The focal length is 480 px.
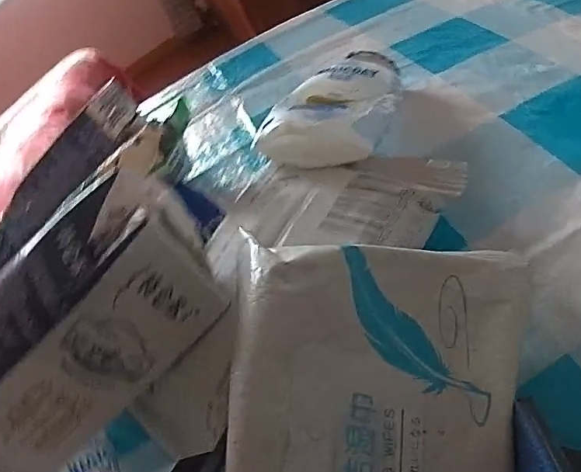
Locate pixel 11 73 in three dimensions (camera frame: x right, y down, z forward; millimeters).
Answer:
(-1552, -903, 2168)

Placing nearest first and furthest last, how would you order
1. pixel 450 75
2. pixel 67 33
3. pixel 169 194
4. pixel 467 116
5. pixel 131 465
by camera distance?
1. pixel 169 194
2. pixel 131 465
3. pixel 467 116
4. pixel 450 75
5. pixel 67 33

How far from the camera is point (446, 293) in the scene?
117 millimetres

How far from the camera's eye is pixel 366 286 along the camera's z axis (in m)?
0.12

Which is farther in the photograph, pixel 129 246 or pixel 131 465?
pixel 131 465

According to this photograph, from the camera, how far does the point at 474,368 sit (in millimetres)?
106

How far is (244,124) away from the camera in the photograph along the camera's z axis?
291 mm

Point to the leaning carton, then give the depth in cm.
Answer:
[60, 341], 12.0 cm

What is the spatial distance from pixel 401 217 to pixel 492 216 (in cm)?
4.0

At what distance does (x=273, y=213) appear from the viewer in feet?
0.60

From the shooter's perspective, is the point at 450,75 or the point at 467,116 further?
the point at 450,75

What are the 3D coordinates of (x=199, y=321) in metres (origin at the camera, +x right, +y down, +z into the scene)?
(-0.030, 0.027, 0.152)

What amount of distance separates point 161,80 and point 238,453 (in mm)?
2323

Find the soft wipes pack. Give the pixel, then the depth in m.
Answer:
(374, 450), 0.094 m

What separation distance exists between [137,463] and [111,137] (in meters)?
0.15

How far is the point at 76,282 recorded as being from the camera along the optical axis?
11.9 cm

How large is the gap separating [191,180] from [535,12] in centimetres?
24.3

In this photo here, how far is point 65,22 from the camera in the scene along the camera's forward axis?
2.15m

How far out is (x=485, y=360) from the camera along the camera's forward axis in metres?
0.11
